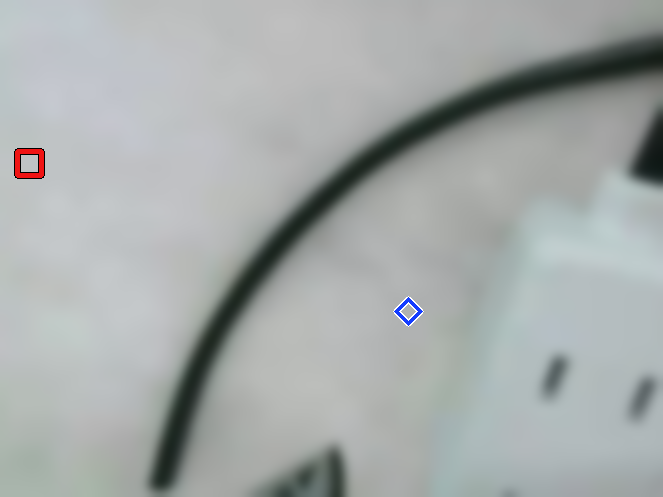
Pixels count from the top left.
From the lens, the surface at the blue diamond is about 5 inches away.
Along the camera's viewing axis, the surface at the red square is 5 inches out.
